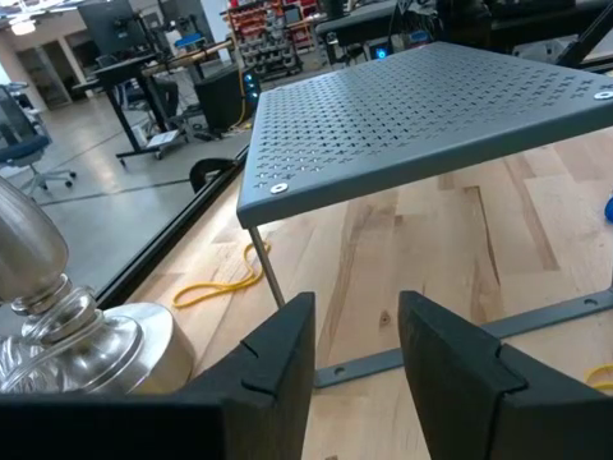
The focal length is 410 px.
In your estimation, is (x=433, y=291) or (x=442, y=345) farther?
(x=433, y=291)

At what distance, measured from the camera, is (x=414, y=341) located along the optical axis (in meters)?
0.092

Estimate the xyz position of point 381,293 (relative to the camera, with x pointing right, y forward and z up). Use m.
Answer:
(0.061, 0.331, -0.051)

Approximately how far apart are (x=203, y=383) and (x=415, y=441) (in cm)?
19.8

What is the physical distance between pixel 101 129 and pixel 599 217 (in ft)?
19.186

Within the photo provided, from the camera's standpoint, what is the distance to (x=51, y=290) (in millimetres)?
265

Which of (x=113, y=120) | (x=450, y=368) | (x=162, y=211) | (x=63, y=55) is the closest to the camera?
(x=450, y=368)

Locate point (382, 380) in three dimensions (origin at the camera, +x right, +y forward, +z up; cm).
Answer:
(4.9, 26.0, -9.5)

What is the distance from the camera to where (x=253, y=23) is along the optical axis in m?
4.938

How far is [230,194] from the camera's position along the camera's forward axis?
61.2 cm

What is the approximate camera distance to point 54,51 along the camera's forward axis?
467.0cm

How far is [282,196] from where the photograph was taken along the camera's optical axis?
20.5 cm

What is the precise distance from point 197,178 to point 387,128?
1.609 feet

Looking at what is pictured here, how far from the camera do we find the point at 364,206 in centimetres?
46.4

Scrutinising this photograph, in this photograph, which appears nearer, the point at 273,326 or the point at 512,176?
the point at 273,326

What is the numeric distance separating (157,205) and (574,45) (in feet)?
10.255

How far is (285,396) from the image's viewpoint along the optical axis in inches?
2.51
